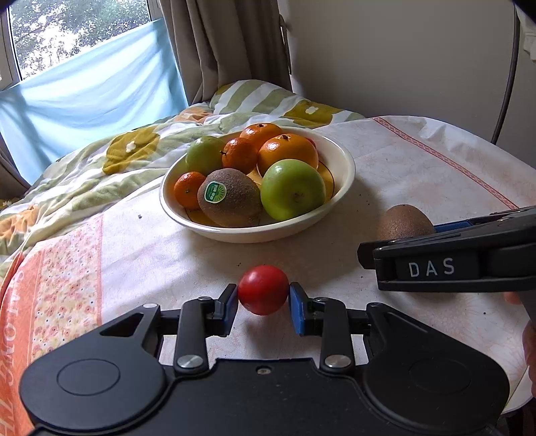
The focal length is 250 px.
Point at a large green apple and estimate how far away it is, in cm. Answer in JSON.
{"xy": [293, 188], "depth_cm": 18.8}
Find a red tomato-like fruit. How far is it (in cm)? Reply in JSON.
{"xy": [263, 288], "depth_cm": 13.6}
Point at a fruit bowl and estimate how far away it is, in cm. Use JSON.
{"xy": [337, 165], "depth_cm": 25.1}
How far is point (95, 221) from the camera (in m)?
0.278
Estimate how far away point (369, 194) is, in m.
0.247
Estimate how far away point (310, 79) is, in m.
1.158
